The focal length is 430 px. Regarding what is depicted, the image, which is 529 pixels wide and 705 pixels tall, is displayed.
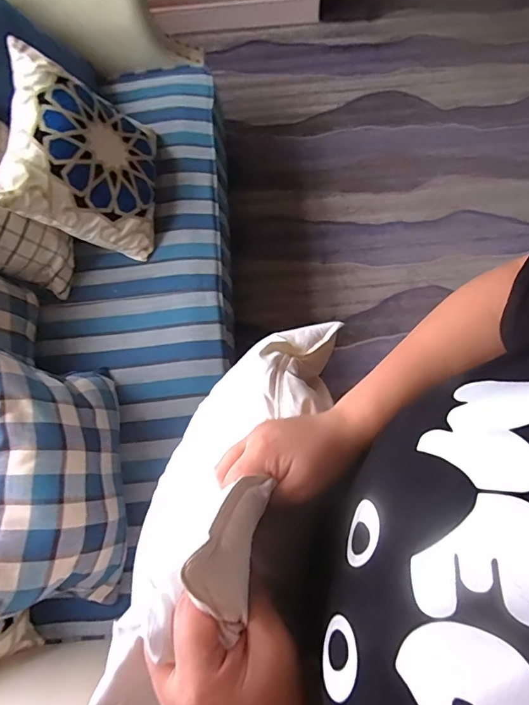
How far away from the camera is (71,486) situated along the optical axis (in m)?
0.814

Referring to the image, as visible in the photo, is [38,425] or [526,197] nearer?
[38,425]

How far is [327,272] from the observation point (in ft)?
5.336

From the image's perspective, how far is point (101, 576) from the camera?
0.867 metres

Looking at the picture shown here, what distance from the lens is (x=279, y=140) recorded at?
1843 mm

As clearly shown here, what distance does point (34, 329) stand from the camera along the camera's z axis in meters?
1.098

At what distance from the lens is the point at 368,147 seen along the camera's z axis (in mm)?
1845

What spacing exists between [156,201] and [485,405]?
3.873ft

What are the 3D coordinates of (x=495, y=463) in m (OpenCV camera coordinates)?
(0.116, 0.056, 0.209)

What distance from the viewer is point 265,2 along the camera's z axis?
185.9 centimetres

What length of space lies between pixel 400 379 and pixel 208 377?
775 millimetres

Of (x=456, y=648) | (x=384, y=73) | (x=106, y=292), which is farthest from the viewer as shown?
(x=384, y=73)

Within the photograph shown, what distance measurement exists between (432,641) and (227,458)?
0.678 ft

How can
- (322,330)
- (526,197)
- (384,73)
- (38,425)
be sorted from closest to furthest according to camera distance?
1. (322,330)
2. (38,425)
3. (526,197)
4. (384,73)

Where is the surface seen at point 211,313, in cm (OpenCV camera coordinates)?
(-13.4, -10.0, 114.5)

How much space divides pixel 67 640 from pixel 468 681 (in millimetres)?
1041

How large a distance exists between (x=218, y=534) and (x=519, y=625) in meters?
0.156

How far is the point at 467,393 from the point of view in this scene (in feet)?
0.822

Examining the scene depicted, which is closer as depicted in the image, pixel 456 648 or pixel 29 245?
pixel 456 648

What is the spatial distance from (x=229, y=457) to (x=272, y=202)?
4.951 feet

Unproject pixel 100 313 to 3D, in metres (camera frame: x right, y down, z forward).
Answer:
(-0.439, -0.105, 1.199)

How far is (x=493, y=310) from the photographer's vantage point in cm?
35.3
